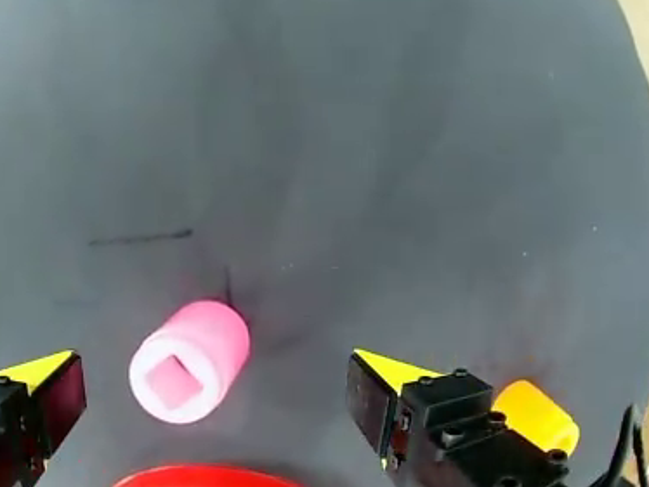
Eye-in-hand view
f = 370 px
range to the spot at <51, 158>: 149 mm
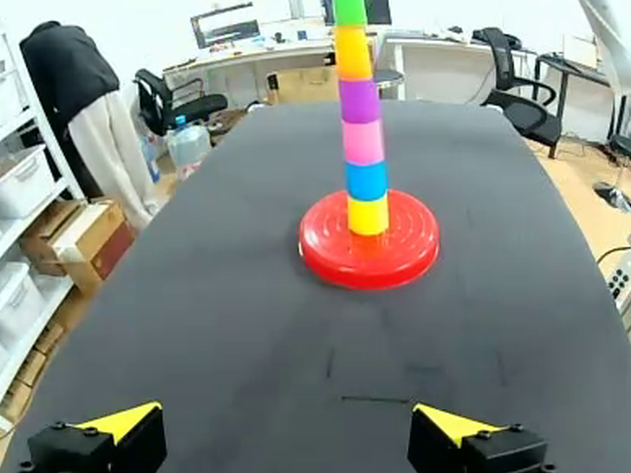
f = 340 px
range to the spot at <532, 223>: 418 mm
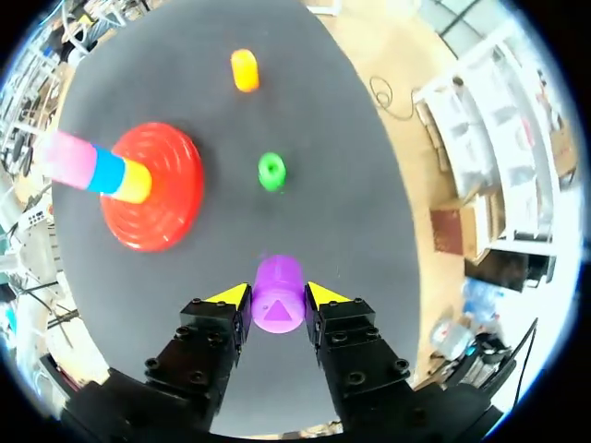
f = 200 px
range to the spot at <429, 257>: 1104 mm
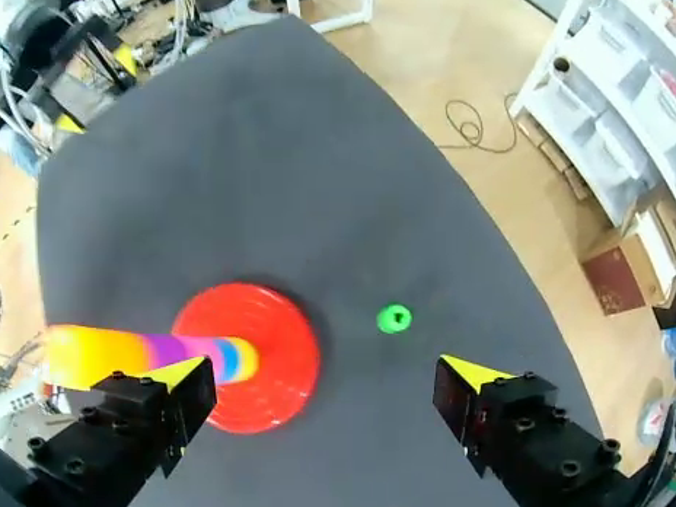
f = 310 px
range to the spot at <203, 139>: 411 mm
